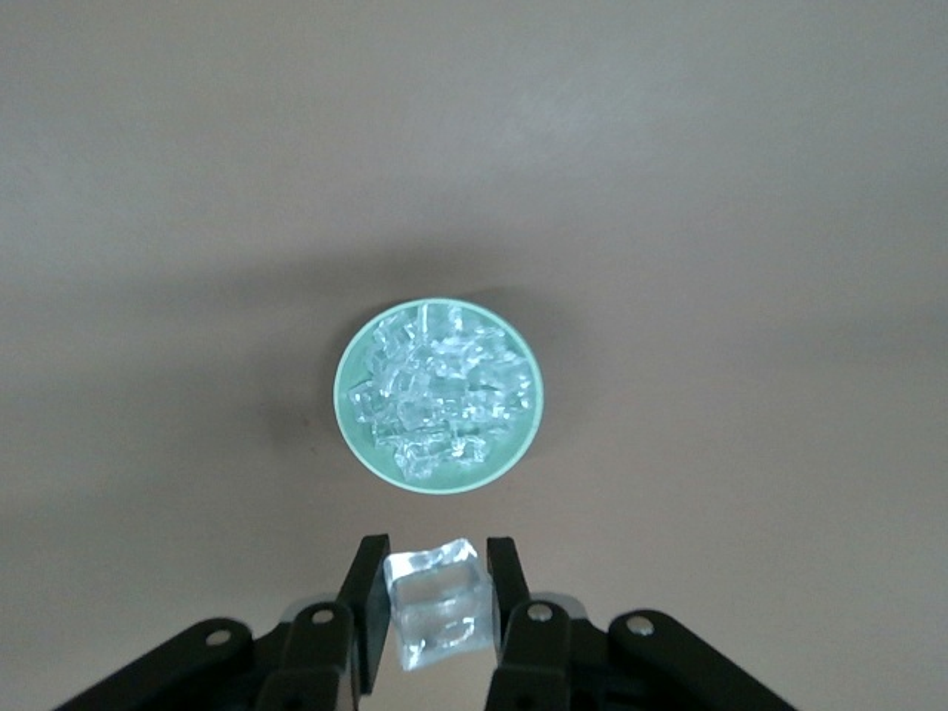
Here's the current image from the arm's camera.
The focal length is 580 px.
What does the ice measure across? Use mm. Answer in JSON. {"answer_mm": 114}
For the log: distance between the pale green dish near x=344, y=402 and the ice near x=442, y=391? Use mm. Answer in JSON. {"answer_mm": 64}
Looking at this photo, what's the depth of the ice? Use mm. Answer in JSON. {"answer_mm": 380}
